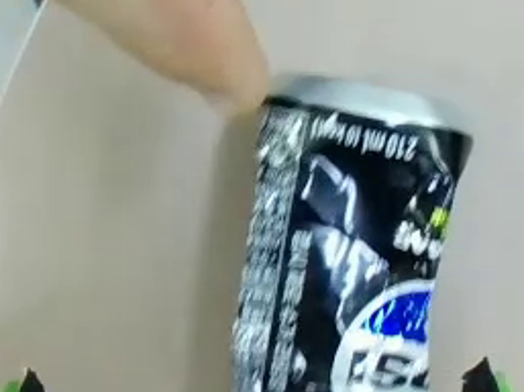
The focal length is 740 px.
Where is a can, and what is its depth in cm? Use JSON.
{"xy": [347, 333], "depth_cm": 15.2}
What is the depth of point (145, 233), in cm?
19.6
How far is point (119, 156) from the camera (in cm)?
19.5
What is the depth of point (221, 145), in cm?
19.5
